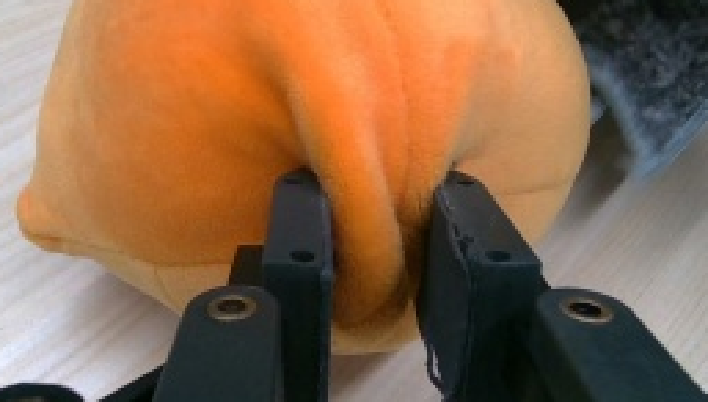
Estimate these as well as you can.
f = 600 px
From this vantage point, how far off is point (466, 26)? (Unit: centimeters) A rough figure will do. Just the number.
9
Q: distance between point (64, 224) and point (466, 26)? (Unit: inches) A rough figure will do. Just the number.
4
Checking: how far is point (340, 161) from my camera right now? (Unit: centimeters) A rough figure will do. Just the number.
9
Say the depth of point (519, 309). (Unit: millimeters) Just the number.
75
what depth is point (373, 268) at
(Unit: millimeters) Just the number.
93
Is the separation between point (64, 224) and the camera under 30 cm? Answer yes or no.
Yes.
